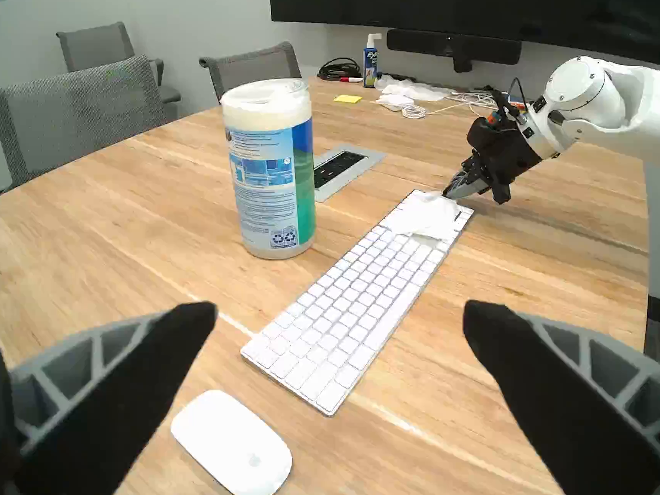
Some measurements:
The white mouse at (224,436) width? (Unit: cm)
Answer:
I'd put it at 5.7 cm.
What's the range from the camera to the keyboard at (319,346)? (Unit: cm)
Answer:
That's 37.5 cm.
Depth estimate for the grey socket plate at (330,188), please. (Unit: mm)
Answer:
The depth is 679 mm.
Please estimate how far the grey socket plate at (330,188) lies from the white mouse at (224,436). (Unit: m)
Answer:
Somewhere around 0.460 m.
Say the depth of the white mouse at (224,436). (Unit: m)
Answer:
That's 0.284 m.
